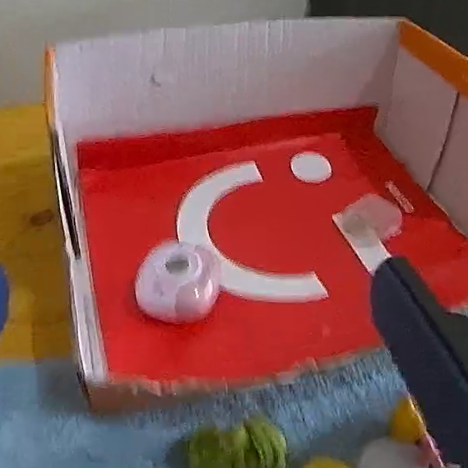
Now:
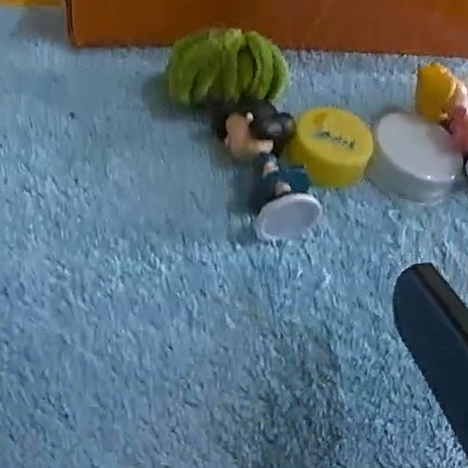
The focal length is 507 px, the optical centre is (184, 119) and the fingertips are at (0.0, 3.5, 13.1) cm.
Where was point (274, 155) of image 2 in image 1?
out of view
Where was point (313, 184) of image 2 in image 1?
out of view
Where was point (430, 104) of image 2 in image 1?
[401, 435]
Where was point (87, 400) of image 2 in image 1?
out of view
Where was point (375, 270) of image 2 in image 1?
out of view
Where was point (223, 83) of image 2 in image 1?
out of view
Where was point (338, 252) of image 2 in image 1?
out of view
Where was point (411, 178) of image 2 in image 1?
out of view
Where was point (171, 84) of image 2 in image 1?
[192, 464]
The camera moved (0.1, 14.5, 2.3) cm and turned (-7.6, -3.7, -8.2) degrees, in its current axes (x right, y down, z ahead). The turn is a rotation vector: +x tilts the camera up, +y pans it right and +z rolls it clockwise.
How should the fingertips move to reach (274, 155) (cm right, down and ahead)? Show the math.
Same point in image 1: out of view, so can't triangulate
Depth by eye ≈ 17.1 cm
Right of the camera = (x − centre x) × depth ÷ focal length = (274 − 184) × 17.1 ÷ 507 = 3.0 cm
Down from the camera = (y − centre y) × depth ÷ focal length = (155 − 119) × 17.1 ÷ 507 = 1.2 cm
From the fingertips = (right, down, depth) − fingertips = (3.0, 1.2, 17.1) − (0.0, 3.5, 13.1) = (3.0, -2.3, 4.0) cm
Between the fingers? no
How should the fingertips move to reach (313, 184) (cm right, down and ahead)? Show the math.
Same point in image 1: out of view, so can't triangulate
Depth by eye ≈ 17.2 cm
Right of the camera ≈ 4.5 cm
Down from the camera ≈ 2.3 cm
From the fingertips = (right, down, depth) − fingertips = (4.5, 2.3, 17.2) − (0.0, 3.5, 13.1) = (4.5, -1.2, 4.1) cm
Between the fingers? no
